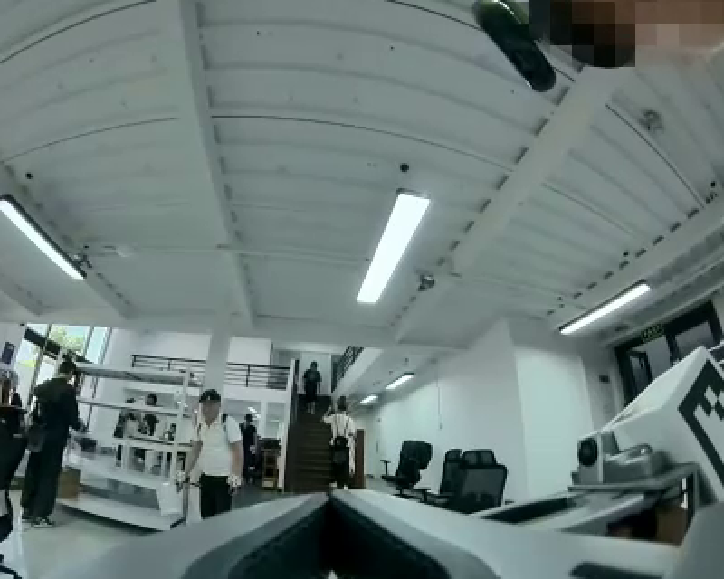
The camera depth at the point at (x=509, y=274) is 2.9 m.
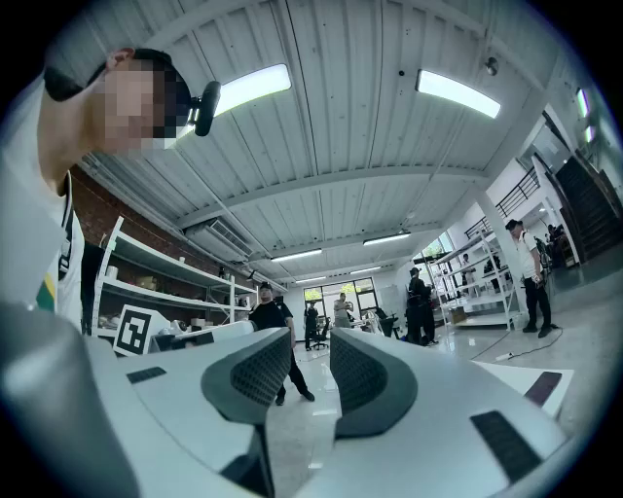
The camera depth at the point at (x=327, y=381) is 2.1 m.
